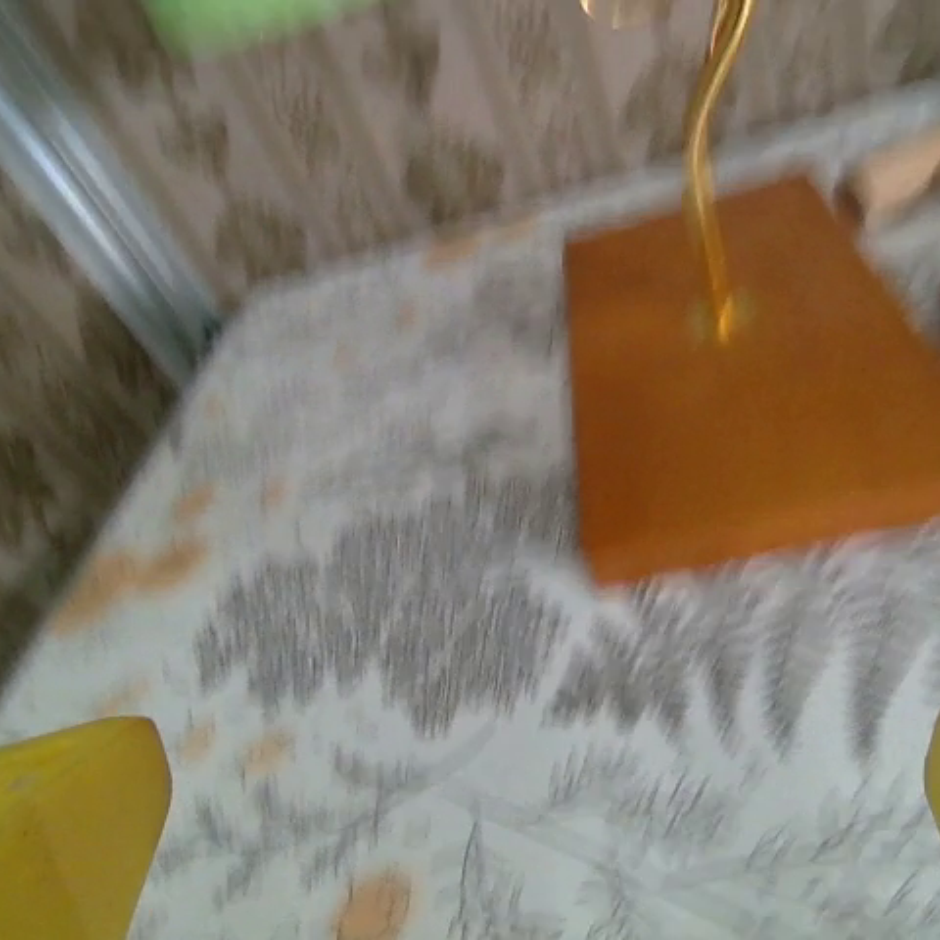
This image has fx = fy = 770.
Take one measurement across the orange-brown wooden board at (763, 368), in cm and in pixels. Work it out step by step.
Actual span ≈ 11.5 cm
Edge pixels: (575, 407), (918, 336)
Apparent span = √((918 - 575)² + (407 - 336)²) = 350 px
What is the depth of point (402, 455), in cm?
32.3
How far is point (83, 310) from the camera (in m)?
0.471
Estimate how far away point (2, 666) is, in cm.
37.3
